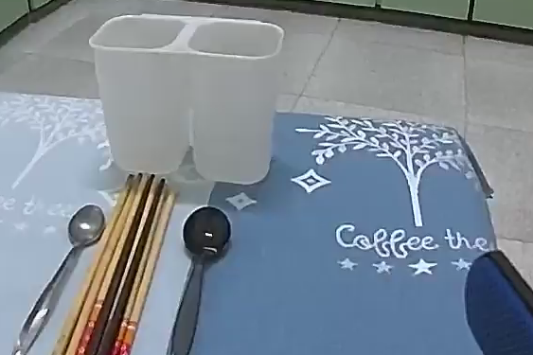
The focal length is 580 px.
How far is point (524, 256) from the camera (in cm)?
107.2
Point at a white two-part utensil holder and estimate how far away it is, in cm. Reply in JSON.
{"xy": [175, 79], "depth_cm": 45.2}
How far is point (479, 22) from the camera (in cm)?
205.0
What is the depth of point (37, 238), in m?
0.426
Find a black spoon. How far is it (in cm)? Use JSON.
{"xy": [206, 229], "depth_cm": 41.9}
